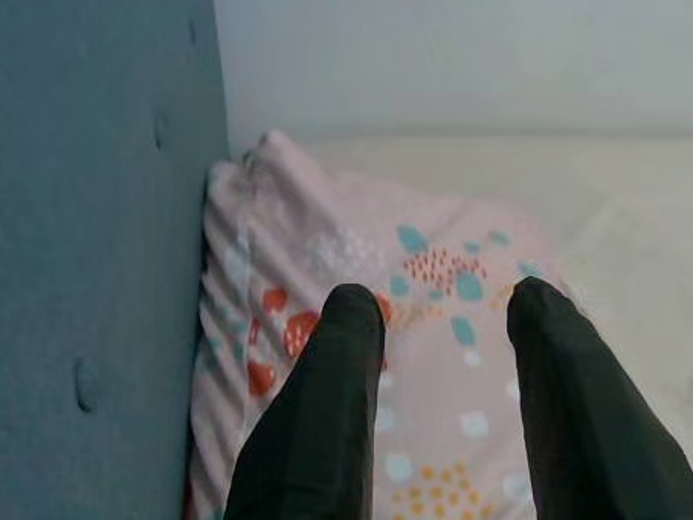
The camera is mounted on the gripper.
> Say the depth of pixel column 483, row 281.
20.1 inches.
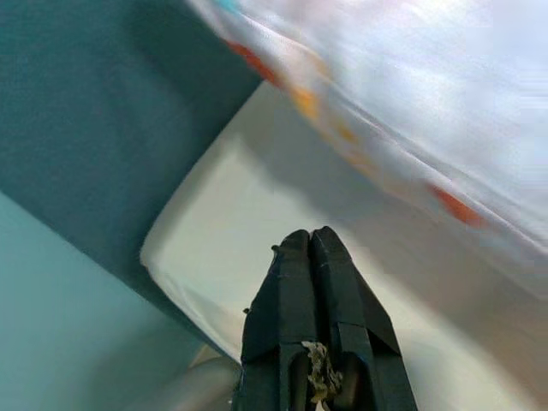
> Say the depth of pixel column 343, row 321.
2.7 inches.
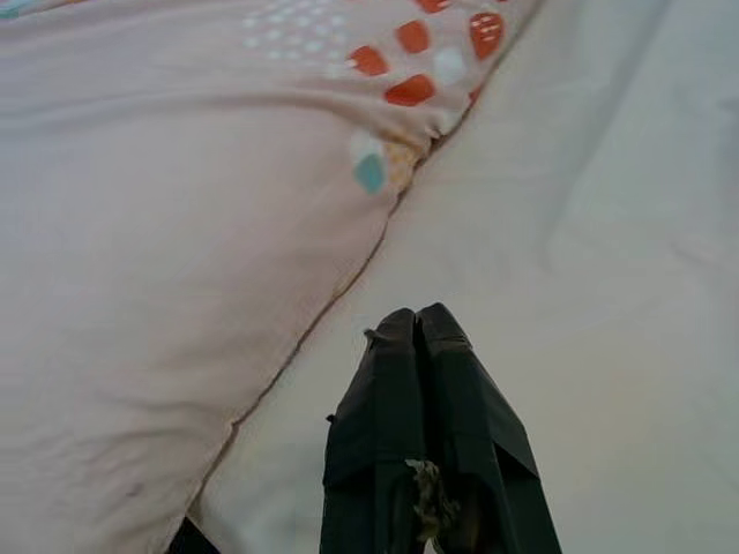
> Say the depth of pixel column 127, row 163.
7.4 inches.
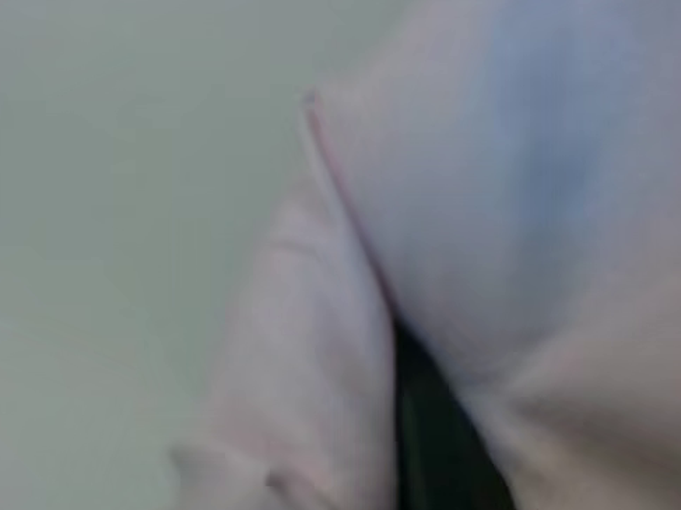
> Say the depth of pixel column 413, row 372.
2.9 inches.
